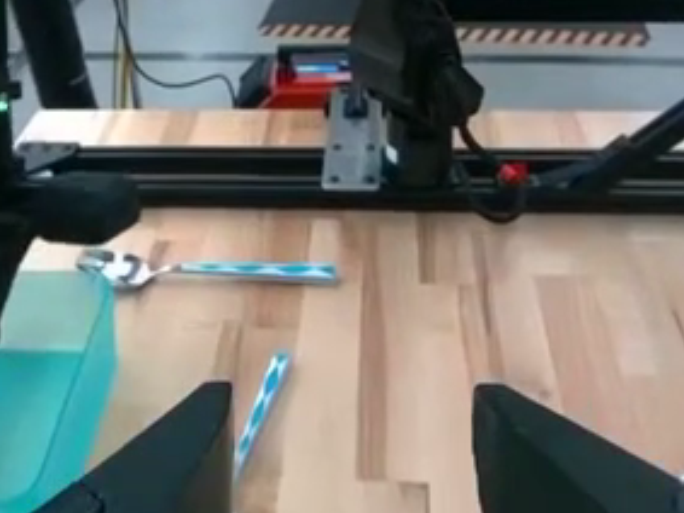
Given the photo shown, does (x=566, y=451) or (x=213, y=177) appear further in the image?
(x=213, y=177)

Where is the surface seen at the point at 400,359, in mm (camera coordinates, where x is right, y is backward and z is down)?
(39, -544, 71)

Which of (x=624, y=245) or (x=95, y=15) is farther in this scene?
(x=95, y=15)

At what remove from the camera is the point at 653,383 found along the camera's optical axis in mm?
527

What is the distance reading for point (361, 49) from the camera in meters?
0.611

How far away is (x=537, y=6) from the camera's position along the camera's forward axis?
956mm

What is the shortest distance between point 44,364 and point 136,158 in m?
0.251

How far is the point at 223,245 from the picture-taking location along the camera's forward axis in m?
0.646

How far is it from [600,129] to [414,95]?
0.250 meters

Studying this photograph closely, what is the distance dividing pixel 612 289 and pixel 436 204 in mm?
160

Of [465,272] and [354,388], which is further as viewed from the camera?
[465,272]

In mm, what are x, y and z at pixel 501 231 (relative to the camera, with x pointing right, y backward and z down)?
(130, -659, -21)

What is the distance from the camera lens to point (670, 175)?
697 mm

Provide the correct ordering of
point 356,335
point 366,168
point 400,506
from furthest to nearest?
1. point 366,168
2. point 356,335
3. point 400,506

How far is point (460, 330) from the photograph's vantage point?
0.566m

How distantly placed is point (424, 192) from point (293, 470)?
0.970 feet

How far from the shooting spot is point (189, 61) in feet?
9.549

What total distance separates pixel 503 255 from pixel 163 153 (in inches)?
12.81

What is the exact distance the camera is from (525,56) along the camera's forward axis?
2.923 meters

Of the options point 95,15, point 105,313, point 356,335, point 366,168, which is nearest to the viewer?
point 105,313

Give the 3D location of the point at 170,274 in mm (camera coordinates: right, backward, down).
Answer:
(-137, -617, 15)

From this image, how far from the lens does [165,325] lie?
22.48 inches

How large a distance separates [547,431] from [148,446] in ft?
0.145
